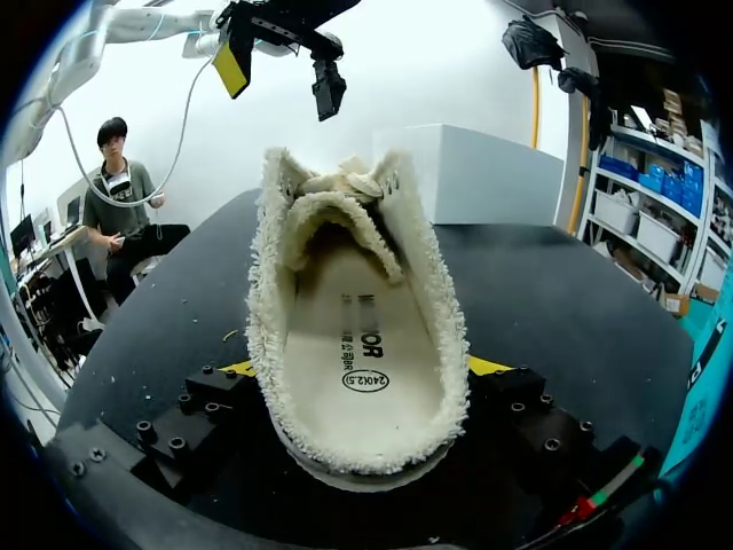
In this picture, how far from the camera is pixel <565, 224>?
1.560 m
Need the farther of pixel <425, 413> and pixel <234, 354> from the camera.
pixel <234, 354>
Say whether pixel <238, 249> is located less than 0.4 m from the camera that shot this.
yes
